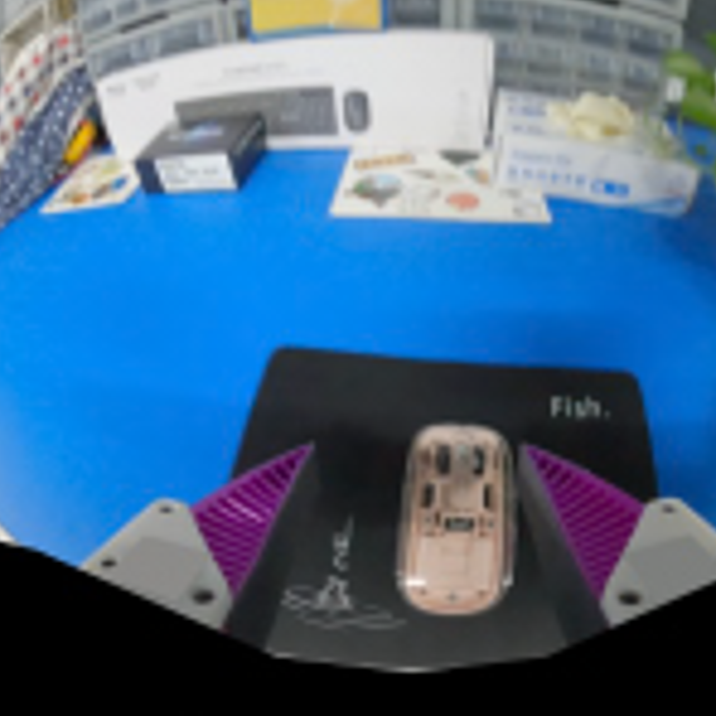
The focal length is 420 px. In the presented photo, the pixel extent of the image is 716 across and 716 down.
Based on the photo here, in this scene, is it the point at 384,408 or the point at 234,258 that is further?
the point at 234,258

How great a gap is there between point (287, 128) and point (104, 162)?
0.354 meters

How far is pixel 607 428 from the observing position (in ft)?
0.765

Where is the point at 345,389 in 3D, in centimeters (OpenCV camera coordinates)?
(-0.8, 2.1, 27.5)

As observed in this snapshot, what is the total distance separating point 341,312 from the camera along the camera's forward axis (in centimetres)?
31.8

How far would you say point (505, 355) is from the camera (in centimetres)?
27.9

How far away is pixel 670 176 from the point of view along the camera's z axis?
0.310 meters

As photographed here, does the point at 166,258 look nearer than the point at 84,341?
No

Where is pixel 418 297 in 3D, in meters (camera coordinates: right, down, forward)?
(0.046, -0.046, 0.318)

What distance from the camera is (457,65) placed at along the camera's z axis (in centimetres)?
34.8

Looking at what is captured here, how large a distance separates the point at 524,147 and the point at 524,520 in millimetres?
322

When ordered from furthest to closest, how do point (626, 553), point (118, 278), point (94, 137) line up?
1. point (94, 137)
2. point (118, 278)
3. point (626, 553)

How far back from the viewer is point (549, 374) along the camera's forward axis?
10.33 inches

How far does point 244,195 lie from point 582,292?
35.3cm

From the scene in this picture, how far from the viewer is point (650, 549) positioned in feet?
0.246

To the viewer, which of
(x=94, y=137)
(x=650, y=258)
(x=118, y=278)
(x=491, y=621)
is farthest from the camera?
(x=94, y=137)

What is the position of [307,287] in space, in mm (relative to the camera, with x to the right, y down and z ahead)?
(-41, -55, 335)

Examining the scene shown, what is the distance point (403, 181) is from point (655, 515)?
39.5 centimetres

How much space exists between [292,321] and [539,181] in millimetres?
275

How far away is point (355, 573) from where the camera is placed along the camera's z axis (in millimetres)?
209

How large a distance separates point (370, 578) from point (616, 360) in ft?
0.720

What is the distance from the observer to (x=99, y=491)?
9.71 inches

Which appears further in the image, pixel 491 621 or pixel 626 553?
pixel 491 621
